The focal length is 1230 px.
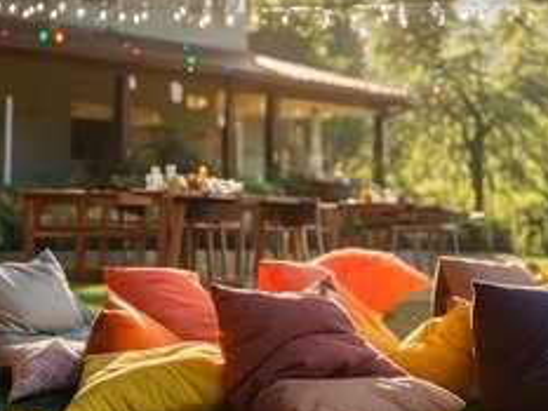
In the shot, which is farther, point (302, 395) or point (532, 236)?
point (532, 236)

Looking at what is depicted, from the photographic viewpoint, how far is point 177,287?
22.3ft

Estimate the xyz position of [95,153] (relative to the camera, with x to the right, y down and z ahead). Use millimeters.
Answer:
(-3240, -945, 22685)

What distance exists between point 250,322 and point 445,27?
83.9 ft

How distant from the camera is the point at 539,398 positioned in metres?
5.44

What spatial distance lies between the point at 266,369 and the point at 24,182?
16359mm

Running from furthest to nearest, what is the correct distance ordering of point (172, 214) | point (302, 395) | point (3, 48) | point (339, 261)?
point (3, 48) > point (172, 214) > point (339, 261) > point (302, 395)

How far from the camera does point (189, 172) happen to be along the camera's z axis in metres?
20.7

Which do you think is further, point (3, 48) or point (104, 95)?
point (104, 95)

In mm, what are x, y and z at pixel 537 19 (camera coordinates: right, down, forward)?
(6139, -4331, 28331)

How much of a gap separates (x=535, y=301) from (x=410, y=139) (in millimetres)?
29916

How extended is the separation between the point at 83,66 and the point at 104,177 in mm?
1906

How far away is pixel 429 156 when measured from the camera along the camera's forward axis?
115 ft

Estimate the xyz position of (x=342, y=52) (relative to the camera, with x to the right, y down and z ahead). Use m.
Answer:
(2.40, -5.37, 43.11)

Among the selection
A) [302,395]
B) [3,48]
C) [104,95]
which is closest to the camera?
[302,395]

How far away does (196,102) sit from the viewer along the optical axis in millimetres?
22981

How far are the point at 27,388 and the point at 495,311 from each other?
7.50 ft

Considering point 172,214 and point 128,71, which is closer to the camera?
point 172,214

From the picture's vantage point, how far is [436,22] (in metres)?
29.7

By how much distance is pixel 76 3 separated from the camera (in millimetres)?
21525

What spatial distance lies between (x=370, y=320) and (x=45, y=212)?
11098mm

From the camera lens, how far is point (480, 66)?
31950 millimetres

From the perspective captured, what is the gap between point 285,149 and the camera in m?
32.2
